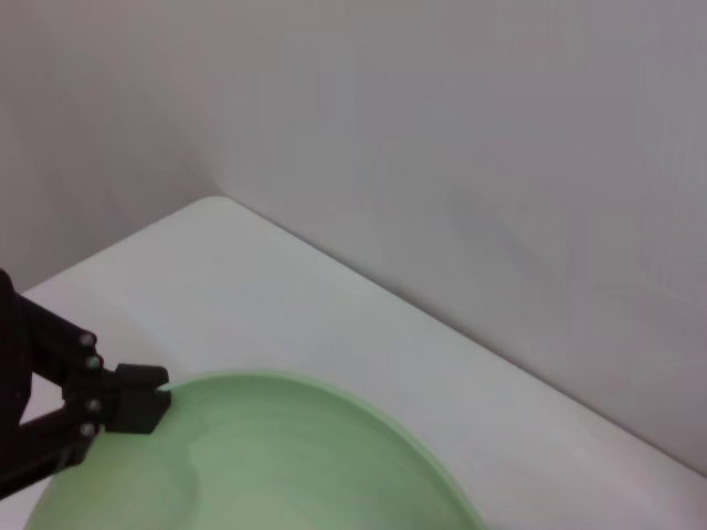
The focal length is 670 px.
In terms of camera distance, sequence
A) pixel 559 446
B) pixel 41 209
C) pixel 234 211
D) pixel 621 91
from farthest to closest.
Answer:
pixel 41 209
pixel 234 211
pixel 559 446
pixel 621 91

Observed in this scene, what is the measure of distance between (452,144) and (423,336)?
0.15m

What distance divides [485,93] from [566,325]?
150mm

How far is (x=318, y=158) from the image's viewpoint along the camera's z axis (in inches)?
18.85

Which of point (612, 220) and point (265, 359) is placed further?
point (265, 359)

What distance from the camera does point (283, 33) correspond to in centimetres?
42.6

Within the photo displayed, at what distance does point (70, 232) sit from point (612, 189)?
856 mm

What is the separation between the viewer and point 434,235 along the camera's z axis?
0.44m

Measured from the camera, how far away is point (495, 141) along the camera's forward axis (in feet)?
1.17

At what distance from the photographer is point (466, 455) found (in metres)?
0.41

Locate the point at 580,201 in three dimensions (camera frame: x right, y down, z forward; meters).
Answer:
(0.111, -0.033, 0.341)

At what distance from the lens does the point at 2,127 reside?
852mm

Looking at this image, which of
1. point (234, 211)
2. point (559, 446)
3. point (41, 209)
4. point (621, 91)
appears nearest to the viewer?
point (621, 91)

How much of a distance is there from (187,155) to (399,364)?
0.992ft

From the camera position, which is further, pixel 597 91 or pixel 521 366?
pixel 521 366

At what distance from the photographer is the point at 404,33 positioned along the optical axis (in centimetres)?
35.7

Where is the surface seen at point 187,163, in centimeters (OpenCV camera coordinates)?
(-16.4, -9.7, 63.2)

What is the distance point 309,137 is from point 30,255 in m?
0.64

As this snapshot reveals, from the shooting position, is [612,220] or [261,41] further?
[261,41]

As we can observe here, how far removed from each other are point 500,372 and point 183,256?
27.4 cm

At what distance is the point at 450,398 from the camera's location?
0.44 metres

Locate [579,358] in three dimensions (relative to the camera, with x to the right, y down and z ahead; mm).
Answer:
(134, 56, 412)

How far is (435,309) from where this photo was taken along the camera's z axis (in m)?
0.49
